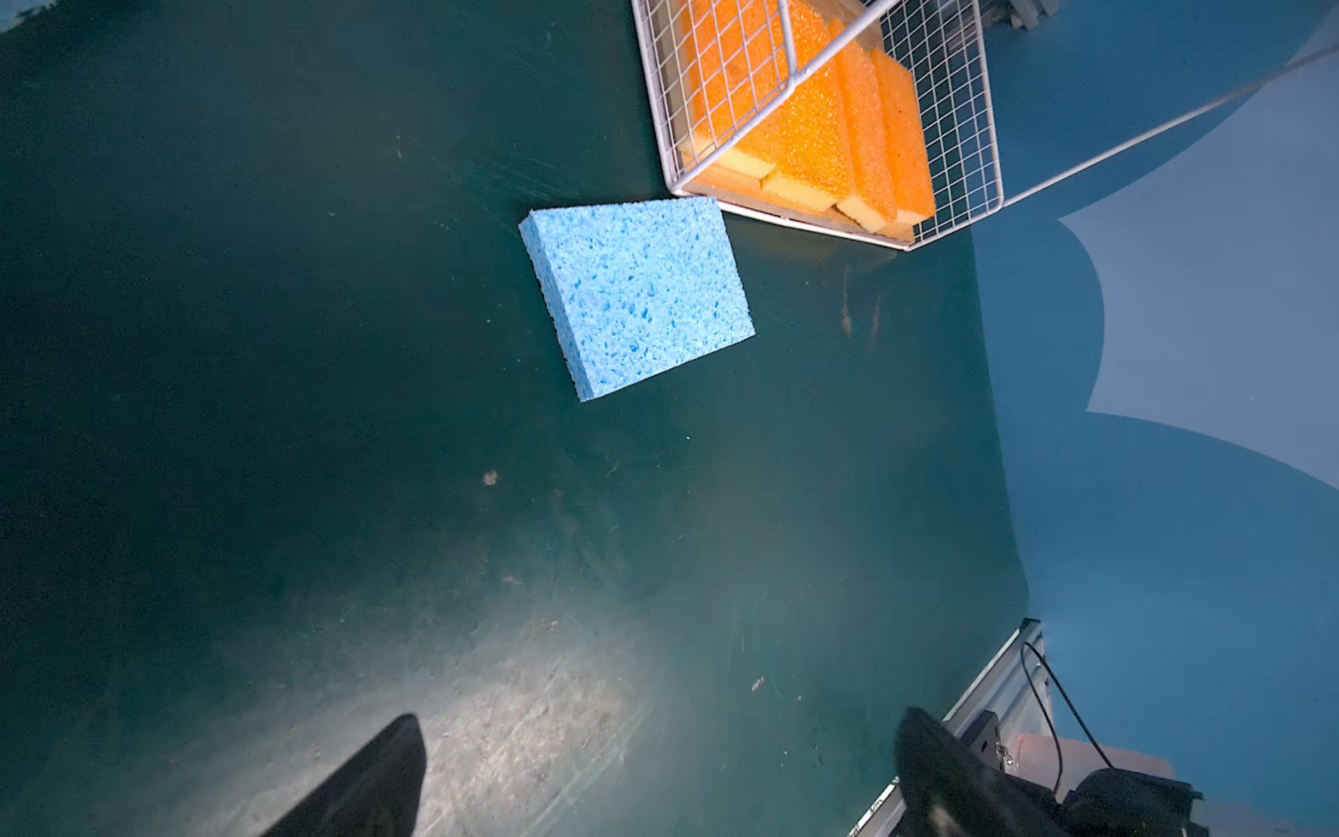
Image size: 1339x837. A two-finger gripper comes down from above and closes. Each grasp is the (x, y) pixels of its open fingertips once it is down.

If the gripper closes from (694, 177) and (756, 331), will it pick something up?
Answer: No

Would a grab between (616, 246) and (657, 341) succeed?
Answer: No

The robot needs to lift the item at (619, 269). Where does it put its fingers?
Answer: [[603, 196], [677, 381]]

